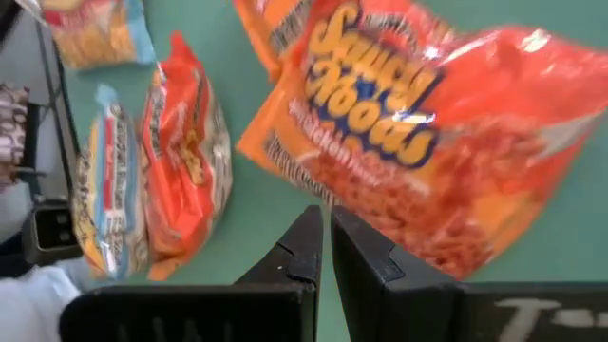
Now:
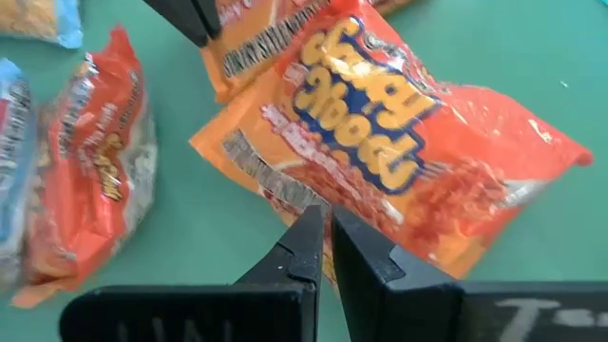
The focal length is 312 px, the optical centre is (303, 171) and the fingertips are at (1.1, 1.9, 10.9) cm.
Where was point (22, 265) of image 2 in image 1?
[148, 247]
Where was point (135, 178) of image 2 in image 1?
[215, 164]
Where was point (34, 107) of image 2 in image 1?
[130, 120]
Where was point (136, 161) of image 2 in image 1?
[213, 149]
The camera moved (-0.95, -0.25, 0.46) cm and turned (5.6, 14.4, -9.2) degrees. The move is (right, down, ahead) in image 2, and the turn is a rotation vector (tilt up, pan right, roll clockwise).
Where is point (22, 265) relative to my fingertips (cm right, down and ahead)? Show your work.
Same point in image 1: (148, 247)
Lens distortion: small, but there's too little parallax to triangulate reliably
Depth ≈ 17.7 cm
Right of the camera ≈ -16.2 cm
Down from the camera ≈ 5.4 cm
Offset = (right, down, depth) − fingertips = (-16.2, 5.4, 17.7) − (1.1, 1.9, 10.9) = (-17.3, 3.5, 6.8) cm
Between the fingers? no
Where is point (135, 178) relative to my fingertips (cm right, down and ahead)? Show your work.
Same point in image 1: (215, 164)
Lens distortion: small, but there's too little parallax to triangulate reliably
Depth ≈ 17.8 cm
Right of the camera = (x − centre x) × depth ÷ focal length = (135 − 303) × 17.8 ÷ 312 = -9.6 cm
Down from the camera = (y − centre y) × depth ÷ focal length = (178 − 171) × 17.8 ÷ 312 = 0.4 cm
Offset = (right, down, depth) − fingertips = (-9.6, 0.4, 17.8) − (1.1, 1.9, 10.9) = (-10.7, -1.5, 6.9) cm
Between the fingers? no
